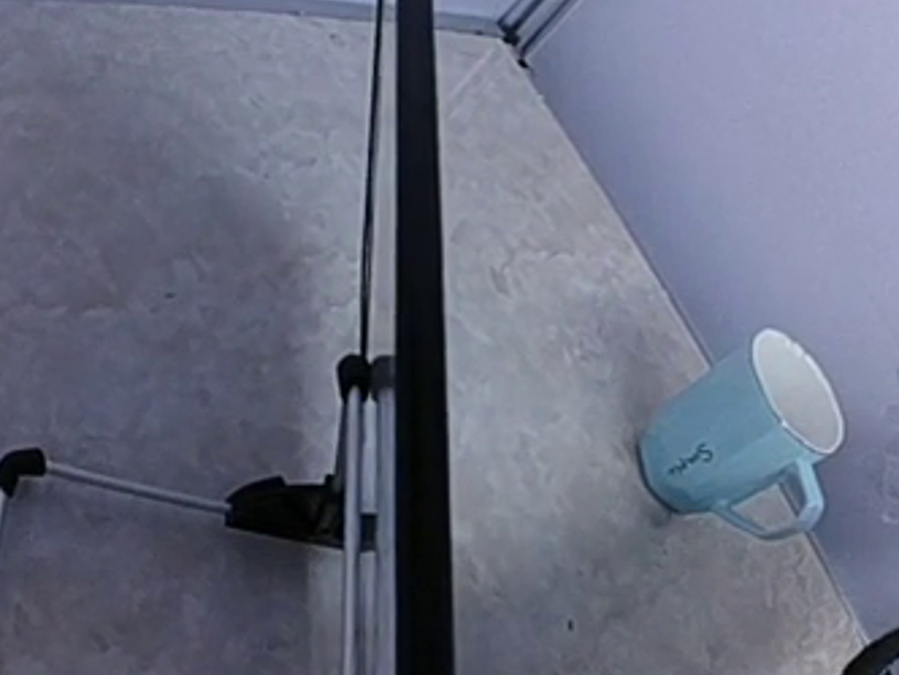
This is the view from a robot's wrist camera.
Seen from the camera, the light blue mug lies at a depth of 20.4 inches.
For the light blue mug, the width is 4.7 inches.
